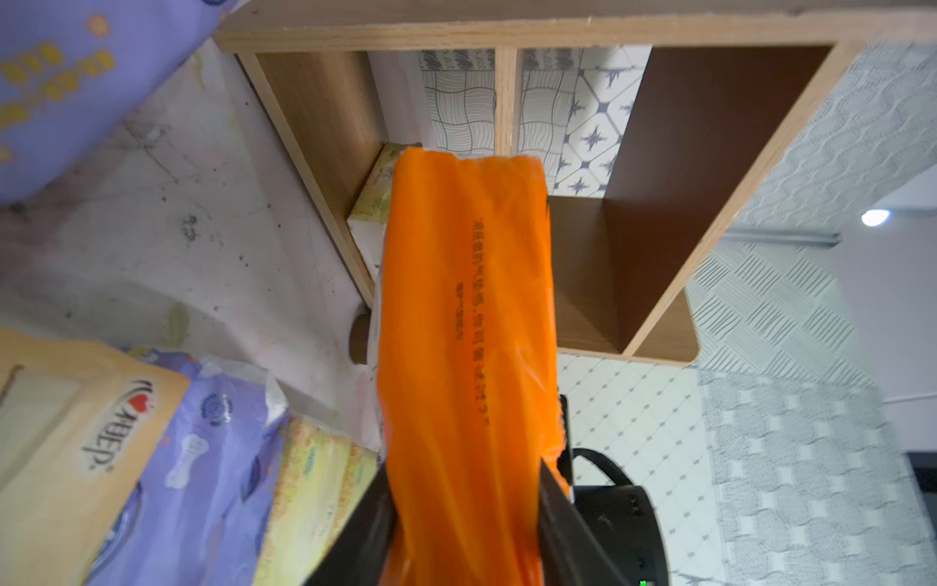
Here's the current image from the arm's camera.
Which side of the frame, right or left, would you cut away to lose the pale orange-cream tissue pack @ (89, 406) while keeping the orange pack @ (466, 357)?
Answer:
left
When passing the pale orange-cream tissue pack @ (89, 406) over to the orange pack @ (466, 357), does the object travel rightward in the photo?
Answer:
yes
